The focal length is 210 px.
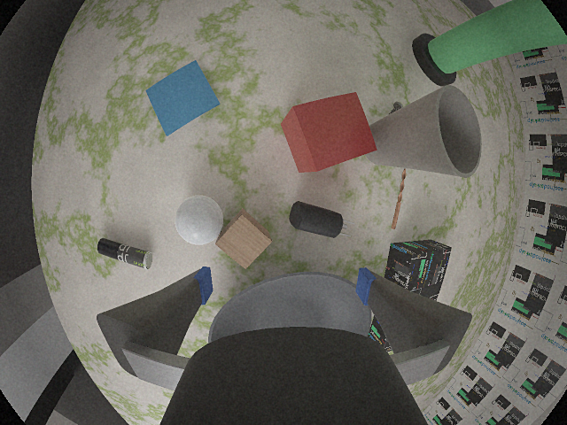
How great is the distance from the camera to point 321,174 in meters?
0.20

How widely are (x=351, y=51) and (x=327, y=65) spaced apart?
0.04m

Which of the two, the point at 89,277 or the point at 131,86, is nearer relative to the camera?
the point at 131,86

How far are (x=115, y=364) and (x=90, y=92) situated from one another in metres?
0.40

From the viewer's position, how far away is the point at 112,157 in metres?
0.16

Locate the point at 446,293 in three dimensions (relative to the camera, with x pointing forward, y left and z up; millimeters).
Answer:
(286, -306, -152)

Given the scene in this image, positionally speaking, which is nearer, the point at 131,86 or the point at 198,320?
the point at 131,86

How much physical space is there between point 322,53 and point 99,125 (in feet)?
0.85

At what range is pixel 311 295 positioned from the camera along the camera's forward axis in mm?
221

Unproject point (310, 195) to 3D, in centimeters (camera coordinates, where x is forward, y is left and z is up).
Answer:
(20.5, -2.7, 1.7)

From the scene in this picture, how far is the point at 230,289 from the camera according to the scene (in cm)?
20.7

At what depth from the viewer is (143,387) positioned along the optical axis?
0.694 ft

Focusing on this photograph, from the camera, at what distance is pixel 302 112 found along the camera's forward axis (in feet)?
0.45

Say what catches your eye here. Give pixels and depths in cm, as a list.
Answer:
- cup (423, 137): 11.2 cm
- block (244, 238): 16.6 cm
- bowl (294, 305): 22.0 cm
- ball (198, 220): 14.9 cm
- battery (125, 253): 16.4 cm
- plug (317, 220): 17.3 cm

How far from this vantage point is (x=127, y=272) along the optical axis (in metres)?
0.18

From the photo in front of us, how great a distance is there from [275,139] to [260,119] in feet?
0.08

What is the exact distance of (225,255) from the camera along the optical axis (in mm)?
200
